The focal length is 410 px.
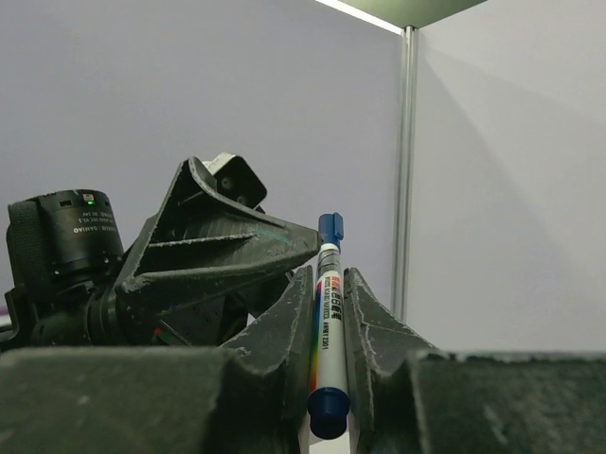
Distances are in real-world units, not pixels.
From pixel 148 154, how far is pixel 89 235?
470 mm

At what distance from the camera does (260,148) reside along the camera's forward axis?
2.637 feet

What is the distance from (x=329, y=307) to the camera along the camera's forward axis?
0.103 meters

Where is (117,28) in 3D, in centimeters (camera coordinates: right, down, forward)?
(-29.4, -31.8, 67.6)

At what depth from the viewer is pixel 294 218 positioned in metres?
0.851

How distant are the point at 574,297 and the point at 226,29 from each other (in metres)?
0.782

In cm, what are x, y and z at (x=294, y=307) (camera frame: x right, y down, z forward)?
(-0.2, 2.0, 10.3)

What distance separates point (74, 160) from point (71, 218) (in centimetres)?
44.8

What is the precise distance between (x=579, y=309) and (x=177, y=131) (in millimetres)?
754

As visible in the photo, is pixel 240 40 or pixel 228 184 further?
pixel 240 40

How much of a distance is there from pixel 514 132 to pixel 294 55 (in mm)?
461

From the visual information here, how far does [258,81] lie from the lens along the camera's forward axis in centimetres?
79.7

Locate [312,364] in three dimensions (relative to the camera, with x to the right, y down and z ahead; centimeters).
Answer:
(0.2, 2.2, 6.5)

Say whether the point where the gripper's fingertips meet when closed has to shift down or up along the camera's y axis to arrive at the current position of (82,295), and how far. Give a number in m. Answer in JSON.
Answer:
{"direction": "down", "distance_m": 0.025}

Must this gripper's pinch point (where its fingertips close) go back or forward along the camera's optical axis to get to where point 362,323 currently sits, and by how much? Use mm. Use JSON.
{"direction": "back", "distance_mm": 58}

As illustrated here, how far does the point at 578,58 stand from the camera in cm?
65.9

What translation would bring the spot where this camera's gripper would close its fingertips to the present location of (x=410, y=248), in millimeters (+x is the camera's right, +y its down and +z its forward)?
(255, 35, 838)

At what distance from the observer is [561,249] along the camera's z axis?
68.5 centimetres

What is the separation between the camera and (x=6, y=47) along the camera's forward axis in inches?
23.88

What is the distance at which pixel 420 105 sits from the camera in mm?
957

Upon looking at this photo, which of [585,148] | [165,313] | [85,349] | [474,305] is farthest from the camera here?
[474,305]

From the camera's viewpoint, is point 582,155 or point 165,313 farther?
point 582,155

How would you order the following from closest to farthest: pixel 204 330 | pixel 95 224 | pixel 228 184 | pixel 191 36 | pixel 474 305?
1. pixel 204 330
2. pixel 95 224
3. pixel 228 184
4. pixel 191 36
5. pixel 474 305

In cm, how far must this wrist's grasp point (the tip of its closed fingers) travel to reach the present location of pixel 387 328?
6.2

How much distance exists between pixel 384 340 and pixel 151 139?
2.297ft

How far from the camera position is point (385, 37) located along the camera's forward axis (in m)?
0.952

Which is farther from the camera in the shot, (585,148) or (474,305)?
(474,305)
